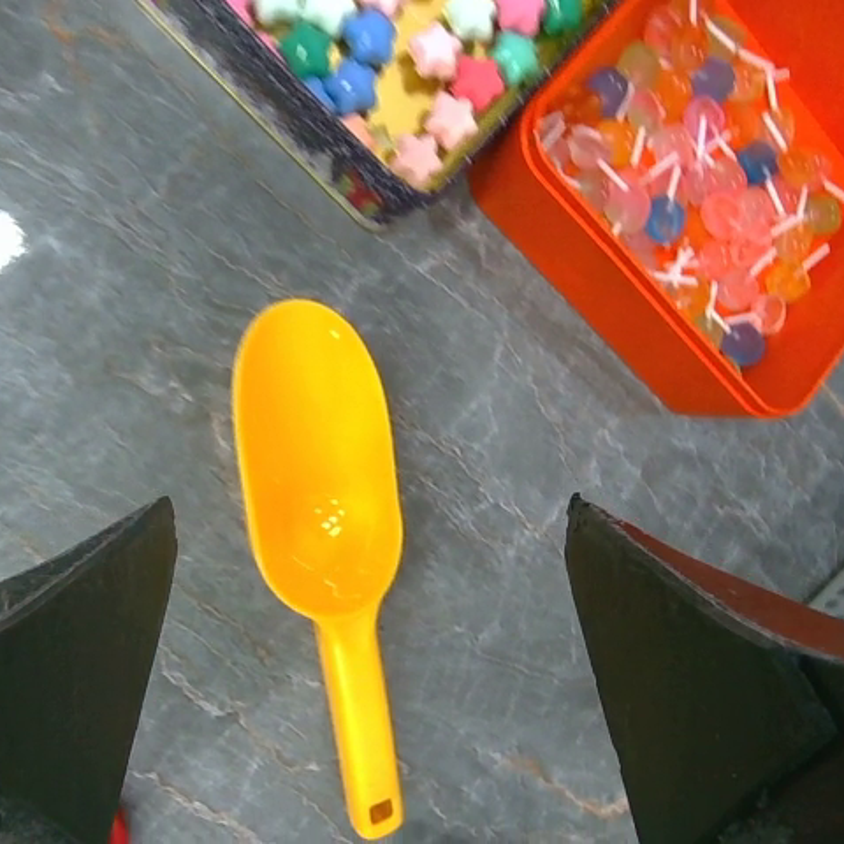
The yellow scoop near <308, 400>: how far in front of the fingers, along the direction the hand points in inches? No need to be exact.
Around 4 inches forward.
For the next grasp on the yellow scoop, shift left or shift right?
Hmm, left.
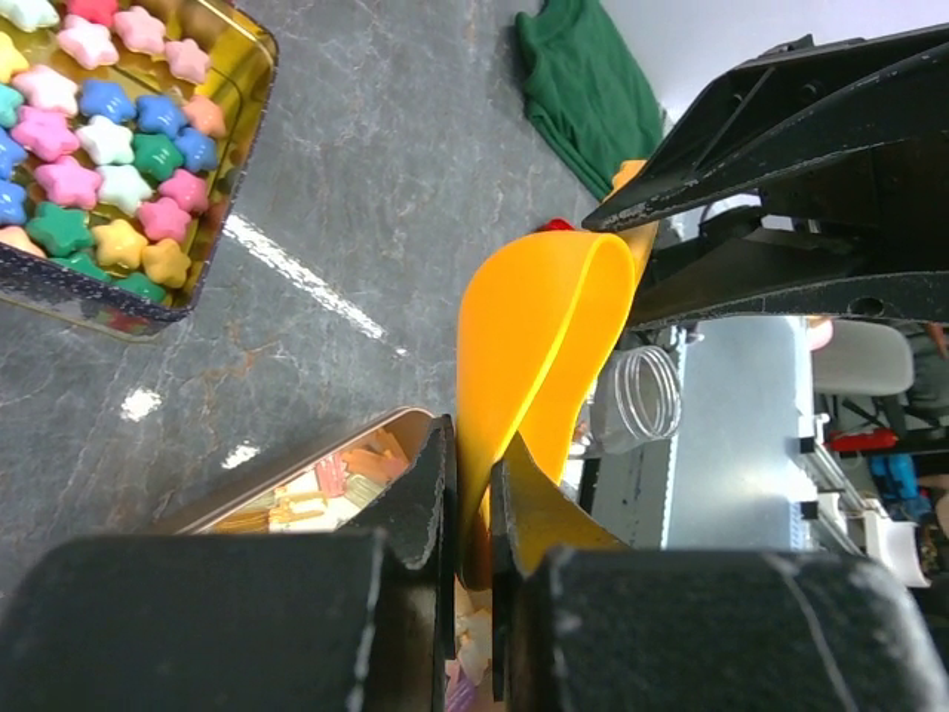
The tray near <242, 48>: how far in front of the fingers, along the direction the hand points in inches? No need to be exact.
Around 10 inches forward.
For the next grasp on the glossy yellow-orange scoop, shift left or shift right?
Hmm, right.
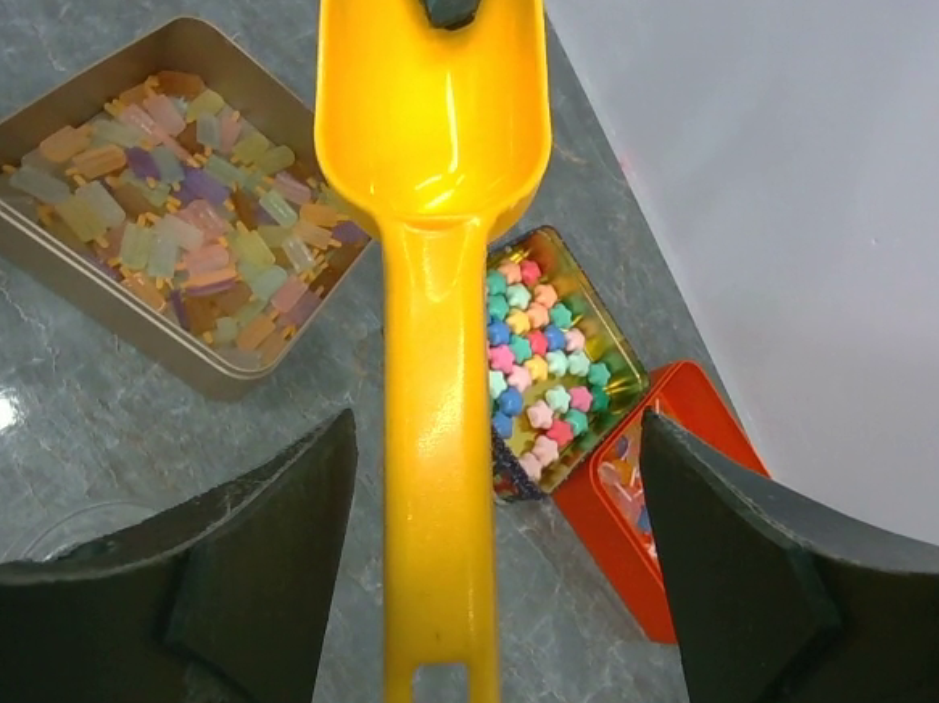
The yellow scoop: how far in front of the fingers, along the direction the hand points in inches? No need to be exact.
Around 3 inches forward.
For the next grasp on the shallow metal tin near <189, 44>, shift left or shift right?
Hmm, left.
